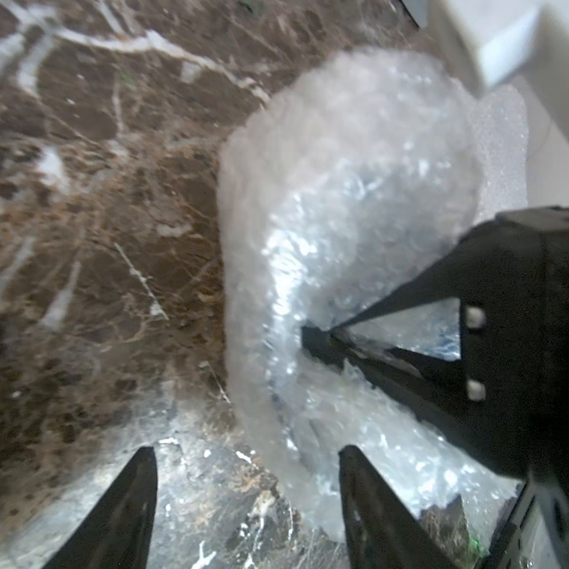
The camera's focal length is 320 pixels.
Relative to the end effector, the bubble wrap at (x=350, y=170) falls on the right.
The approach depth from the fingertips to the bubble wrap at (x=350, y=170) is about 2.3 centimeters.
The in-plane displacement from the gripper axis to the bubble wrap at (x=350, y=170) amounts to 2.7 centimeters to the right and 7.5 centimeters up.
